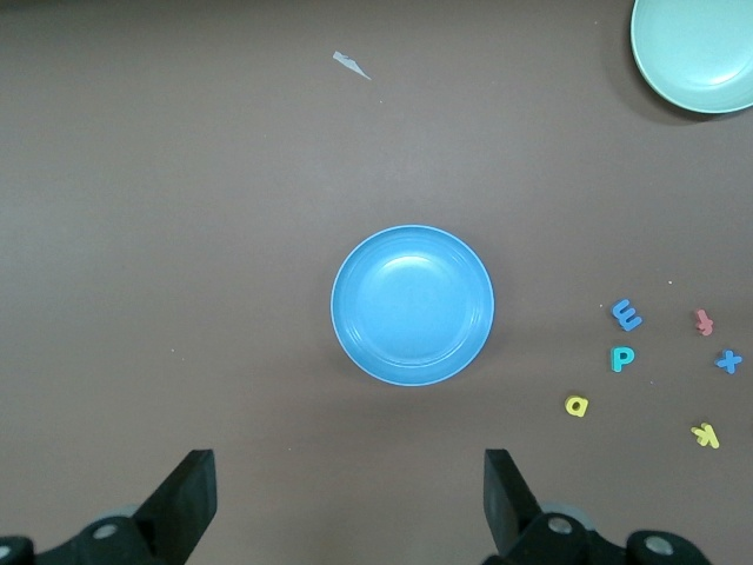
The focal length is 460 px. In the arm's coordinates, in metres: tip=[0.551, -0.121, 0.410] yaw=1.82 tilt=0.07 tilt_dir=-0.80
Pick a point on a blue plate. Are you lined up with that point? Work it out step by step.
Blue plate: pixel (412, 291)
Spot straight below the gripper: (391, 297)
Error right in the image ≈ 0.025 m
Error up in the image ≈ 0.007 m
Image right, in the arm's axes = (cos(yaw), sin(yaw)) = (cos(1.82), sin(1.82)) = (-0.247, 0.969)
Image up, in the arm's axes = (-sin(yaw), cos(yaw)) = (-0.969, -0.247)
Move = error right × image right + error up × image up = 0.025 × (-0.247, 0.969) + 0.007 × (-0.969, -0.247) = (-0.013, 0.022) m
Target = tip + move = (0.551, -0.121) + (-0.013, 0.022) = (0.538, -0.099) m
Length of the move = √((-0.013)² + 0.022²) = 0.026 m
Lined up (within 0.02 m)? 0.026 ≥ 0.02, so no
